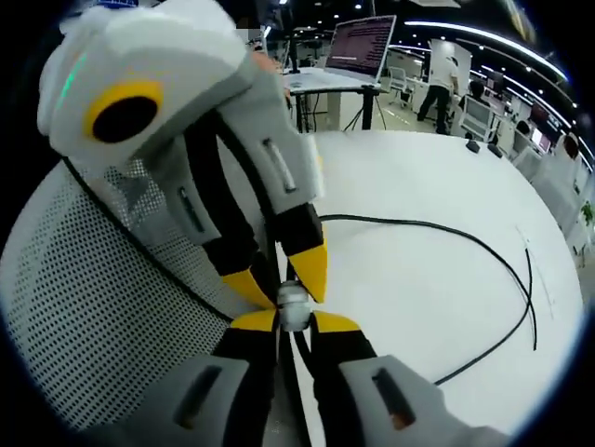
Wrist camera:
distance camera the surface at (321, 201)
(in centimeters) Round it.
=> 32
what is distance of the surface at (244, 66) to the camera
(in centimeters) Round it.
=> 5
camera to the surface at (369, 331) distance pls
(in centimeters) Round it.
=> 18
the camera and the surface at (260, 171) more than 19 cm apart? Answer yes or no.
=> No.
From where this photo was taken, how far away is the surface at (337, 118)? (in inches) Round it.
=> 82
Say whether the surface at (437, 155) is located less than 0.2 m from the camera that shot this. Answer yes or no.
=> No.
